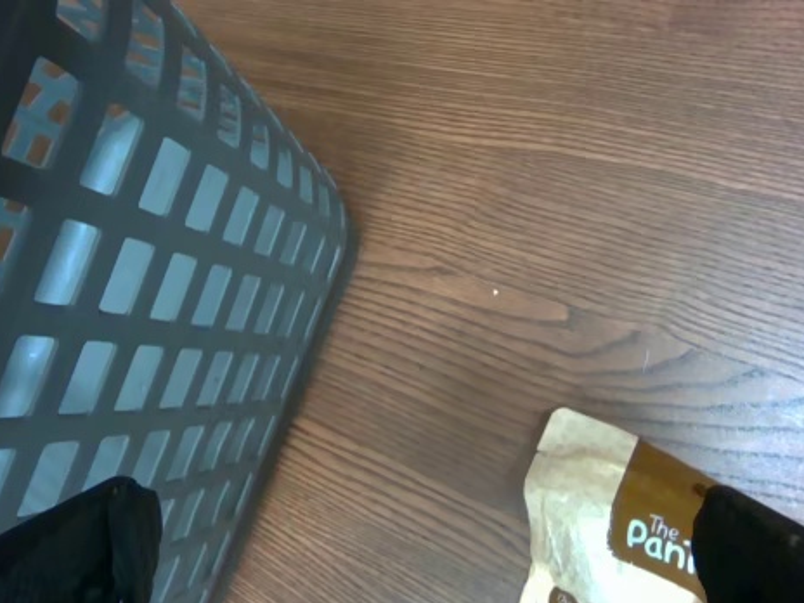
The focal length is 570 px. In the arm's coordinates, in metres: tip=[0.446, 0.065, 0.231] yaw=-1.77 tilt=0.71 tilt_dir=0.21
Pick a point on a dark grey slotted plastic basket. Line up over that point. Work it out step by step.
Dark grey slotted plastic basket: at (113, 241)
Spot straight below the gripper: (547, 449)
Error right in the image: about -0.113 m
Error up in the image: about 0.069 m
Image right, in the arm's axes = (cos(yaw), sin(yaw)) = (cos(-1.77), sin(-1.77)) = (-0.198, -0.980)
Image up, in the arm's axes = (-sin(yaw), cos(yaw)) = (0.980, -0.198)
Move = error right * image right + error up * image up = -0.113 * (-0.198, -0.980) + 0.069 * (0.980, -0.198) = (0.090, 0.097) m
Target = tip + move = (0.446, 0.065) + (0.090, 0.097) = (0.536, 0.162) m
Distance to move = sqrt(0.090^2 + 0.097^2) = 0.132 m
Lined up before the move (within 0.02 m)? 0.132 >= 0.02, so no
